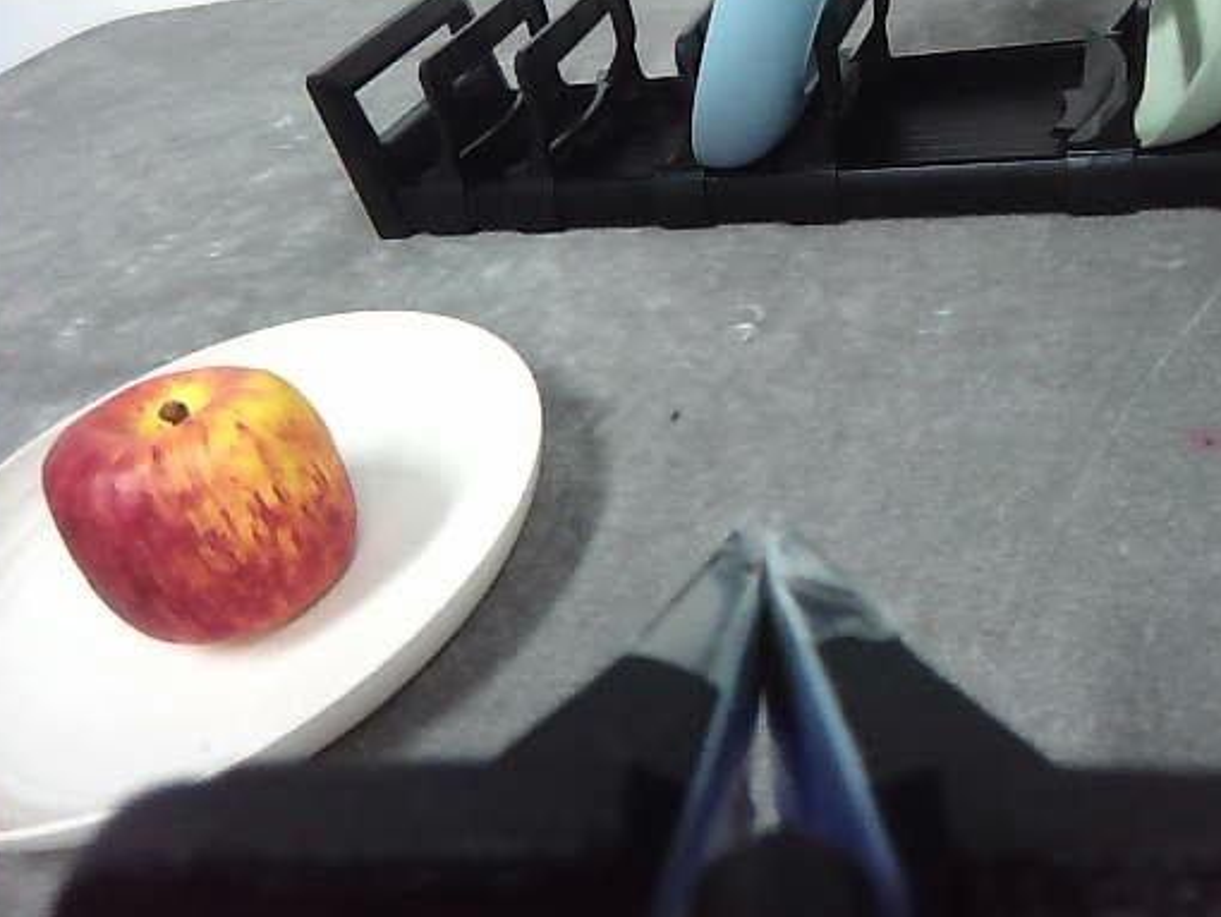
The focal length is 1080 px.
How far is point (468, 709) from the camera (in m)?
0.270
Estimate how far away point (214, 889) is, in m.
0.052
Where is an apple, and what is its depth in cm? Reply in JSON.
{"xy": [197, 492], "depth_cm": 26.7}
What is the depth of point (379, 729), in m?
0.270
